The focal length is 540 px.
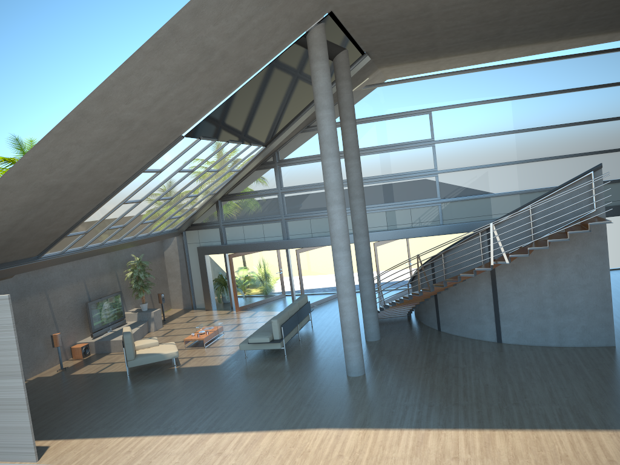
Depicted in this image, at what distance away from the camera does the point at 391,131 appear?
1628 cm

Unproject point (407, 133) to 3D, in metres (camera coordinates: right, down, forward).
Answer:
(2.93, -2.98, 16.19)

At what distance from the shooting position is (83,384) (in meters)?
12.4

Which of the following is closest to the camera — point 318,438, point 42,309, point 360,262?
point 318,438

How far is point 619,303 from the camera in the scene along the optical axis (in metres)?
13.6

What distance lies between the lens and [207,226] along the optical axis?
61.6 feet

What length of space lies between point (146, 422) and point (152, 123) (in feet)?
17.8

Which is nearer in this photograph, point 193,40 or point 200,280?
point 193,40

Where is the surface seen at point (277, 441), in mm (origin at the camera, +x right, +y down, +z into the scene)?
(-505, 3259, 8365)

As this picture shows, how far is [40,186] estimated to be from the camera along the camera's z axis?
9.26 m

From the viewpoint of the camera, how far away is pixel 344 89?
12499 mm

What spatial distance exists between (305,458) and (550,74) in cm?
1306

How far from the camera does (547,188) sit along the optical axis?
51.6ft

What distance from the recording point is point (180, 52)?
809cm

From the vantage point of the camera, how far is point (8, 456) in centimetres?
881

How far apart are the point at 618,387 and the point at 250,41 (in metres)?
8.42

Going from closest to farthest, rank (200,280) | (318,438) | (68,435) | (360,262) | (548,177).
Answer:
(318,438) < (68,435) < (360,262) < (548,177) < (200,280)

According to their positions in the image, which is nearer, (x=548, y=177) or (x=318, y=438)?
(x=318, y=438)

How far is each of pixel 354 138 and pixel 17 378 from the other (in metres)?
8.34

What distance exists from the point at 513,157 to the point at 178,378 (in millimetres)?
11129

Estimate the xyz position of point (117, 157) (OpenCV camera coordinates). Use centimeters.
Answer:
(-364, -142, 1015)

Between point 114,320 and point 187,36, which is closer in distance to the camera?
point 187,36

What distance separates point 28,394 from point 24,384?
4.19 meters
